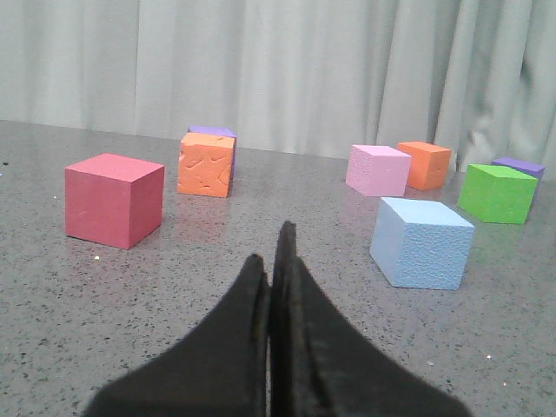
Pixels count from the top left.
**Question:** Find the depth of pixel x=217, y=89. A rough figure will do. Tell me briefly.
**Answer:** The estimated depth of pixel x=217, y=89 from the camera is 76 cm.

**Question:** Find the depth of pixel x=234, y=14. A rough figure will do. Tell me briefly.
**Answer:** The estimated depth of pixel x=234, y=14 from the camera is 73 cm.

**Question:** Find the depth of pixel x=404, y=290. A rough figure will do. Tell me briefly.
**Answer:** The estimated depth of pixel x=404, y=290 from the camera is 35 cm.

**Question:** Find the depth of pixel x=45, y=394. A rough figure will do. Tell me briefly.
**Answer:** The estimated depth of pixel x=45, y=394 from the camera is 21 cm.

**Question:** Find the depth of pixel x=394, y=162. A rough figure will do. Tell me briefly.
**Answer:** The estimated depth of pixel x=394, y=162 from the camera is 58 cm.

